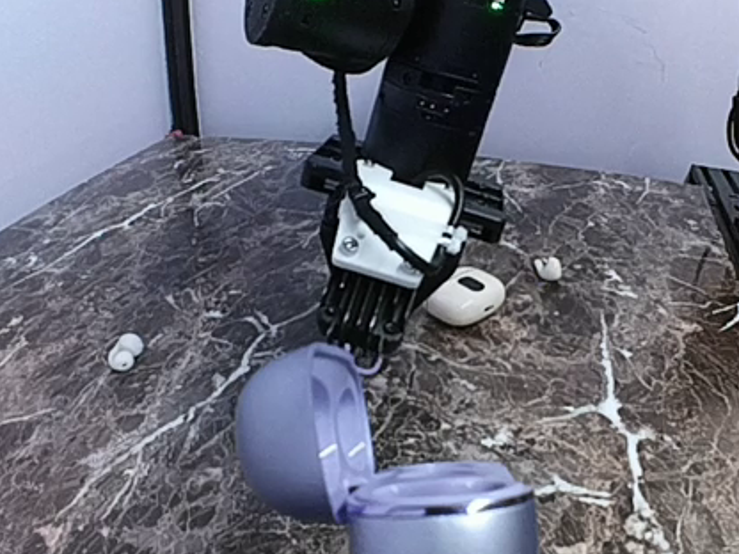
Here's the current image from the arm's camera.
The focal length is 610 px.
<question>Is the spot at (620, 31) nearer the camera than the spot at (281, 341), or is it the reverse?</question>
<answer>spot at (281, 341)</answer>
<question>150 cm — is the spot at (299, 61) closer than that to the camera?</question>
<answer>yes</answer>
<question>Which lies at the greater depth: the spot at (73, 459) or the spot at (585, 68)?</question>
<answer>spot at (585, 68)</answer>
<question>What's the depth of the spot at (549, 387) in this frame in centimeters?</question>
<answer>33.7</answer>
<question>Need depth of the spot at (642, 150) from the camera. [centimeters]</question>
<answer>70.4</answer>
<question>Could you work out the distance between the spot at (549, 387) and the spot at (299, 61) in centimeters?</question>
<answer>62.7</answer>
